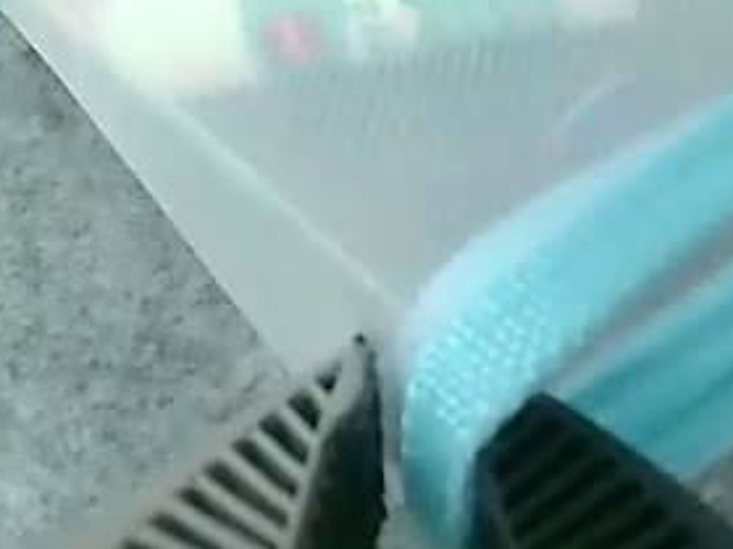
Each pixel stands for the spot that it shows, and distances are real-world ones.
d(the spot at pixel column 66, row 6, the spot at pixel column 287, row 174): 5.9 cm
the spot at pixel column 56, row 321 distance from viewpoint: 20.3 cm
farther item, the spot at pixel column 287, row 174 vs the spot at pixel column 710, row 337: the spot at pixel column 287, row 174
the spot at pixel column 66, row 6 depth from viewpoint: 21.3 cm
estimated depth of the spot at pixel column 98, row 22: 20.8 cm
